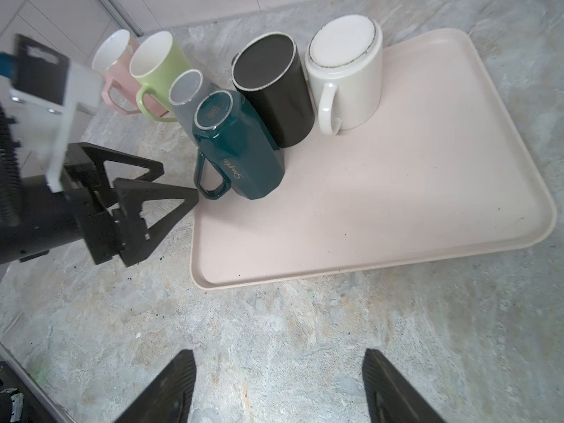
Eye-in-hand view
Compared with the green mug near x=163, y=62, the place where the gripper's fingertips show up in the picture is lower.
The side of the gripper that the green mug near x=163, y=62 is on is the left.
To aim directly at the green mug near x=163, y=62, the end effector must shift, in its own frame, up.
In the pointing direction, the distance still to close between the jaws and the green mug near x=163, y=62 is 34.1 cm.
